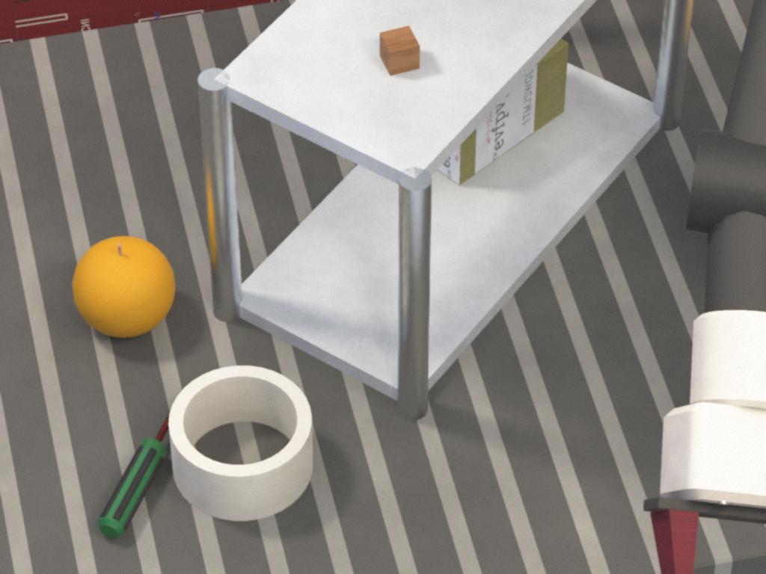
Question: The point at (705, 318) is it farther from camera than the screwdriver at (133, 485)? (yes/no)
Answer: No

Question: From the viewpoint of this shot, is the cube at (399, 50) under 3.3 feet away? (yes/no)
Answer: No

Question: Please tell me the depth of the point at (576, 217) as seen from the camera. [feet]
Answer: Maybe 6.8 feet.

